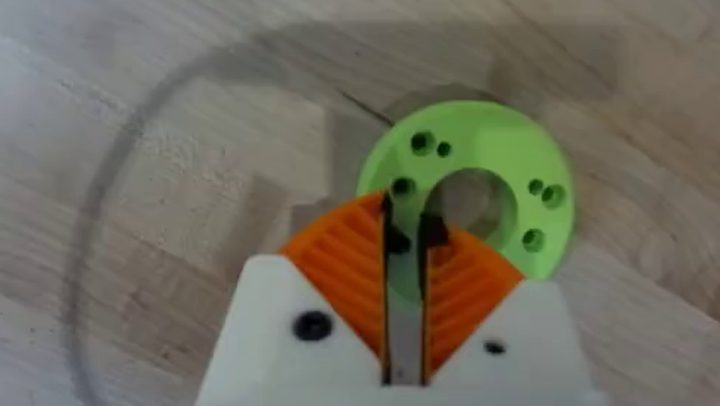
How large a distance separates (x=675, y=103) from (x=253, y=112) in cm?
17.9

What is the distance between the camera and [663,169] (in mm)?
229

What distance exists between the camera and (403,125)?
0.201 meters

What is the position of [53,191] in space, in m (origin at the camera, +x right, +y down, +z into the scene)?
(-0.117, -0.005, 0.214)

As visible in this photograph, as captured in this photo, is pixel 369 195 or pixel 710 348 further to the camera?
pixel 710 348

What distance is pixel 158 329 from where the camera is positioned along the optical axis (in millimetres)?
228

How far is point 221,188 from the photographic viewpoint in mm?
218

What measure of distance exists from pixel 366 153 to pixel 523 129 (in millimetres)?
63

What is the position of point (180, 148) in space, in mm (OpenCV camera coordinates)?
(-70, -21, 214)

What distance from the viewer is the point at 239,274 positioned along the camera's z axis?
0.739ft

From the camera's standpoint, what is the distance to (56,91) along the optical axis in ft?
0.678

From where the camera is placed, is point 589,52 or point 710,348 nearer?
point 589,52

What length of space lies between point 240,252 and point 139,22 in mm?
96

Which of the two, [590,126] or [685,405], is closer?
[590,126]

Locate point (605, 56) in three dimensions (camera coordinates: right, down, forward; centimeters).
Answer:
(10.3, -6.2, 21.7)

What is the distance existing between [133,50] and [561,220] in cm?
17.5

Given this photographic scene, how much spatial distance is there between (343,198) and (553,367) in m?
0.121

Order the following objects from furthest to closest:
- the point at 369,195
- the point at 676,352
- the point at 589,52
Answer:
the point at 676,352
the point at 589,52
the point at 369,195

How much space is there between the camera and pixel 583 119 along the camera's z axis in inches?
8.74

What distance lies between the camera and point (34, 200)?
0.703ft

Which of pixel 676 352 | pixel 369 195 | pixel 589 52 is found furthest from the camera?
pixel 676 352

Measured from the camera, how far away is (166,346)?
229 millimetres

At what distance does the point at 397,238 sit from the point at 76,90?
133 millimetres
